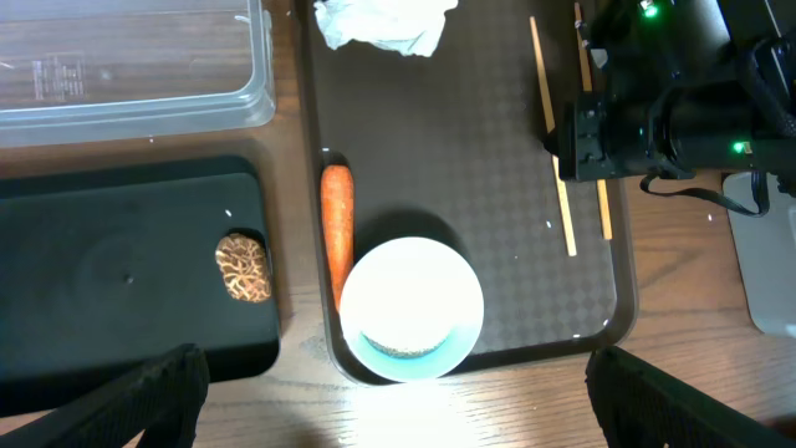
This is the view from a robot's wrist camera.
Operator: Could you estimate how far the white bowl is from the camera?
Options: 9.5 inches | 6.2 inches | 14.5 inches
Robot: 14.5 inches
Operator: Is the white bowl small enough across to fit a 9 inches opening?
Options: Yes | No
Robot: Yes
